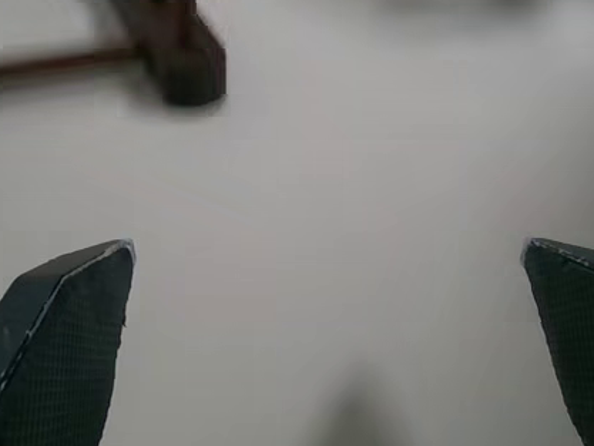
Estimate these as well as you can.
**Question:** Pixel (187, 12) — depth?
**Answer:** Roughly 8.2 in from the viewpoint.

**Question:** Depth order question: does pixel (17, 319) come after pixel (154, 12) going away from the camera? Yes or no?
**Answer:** No

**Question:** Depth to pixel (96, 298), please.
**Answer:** 3.3 in from the camera.

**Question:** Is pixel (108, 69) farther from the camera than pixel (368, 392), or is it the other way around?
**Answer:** pixel (108, 69)

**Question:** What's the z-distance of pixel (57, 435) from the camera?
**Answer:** I'd estimate 2.7 in.

